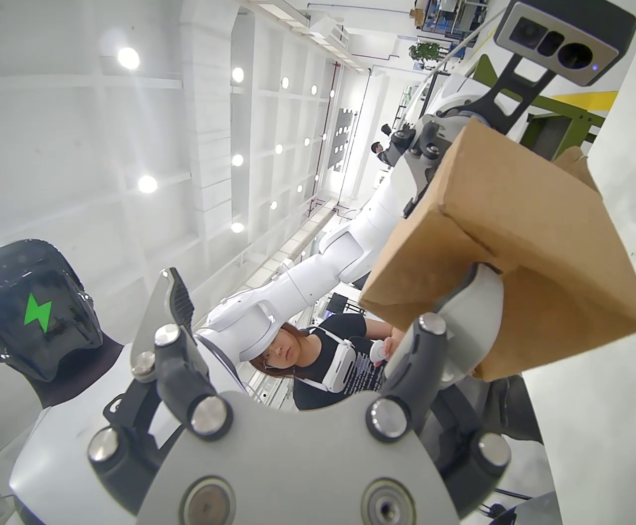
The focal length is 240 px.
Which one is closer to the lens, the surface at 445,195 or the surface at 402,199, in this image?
the surface at 445,195
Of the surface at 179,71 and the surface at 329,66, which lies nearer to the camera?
the surface at 179,71
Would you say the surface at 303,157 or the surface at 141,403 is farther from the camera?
the surface at 303,157
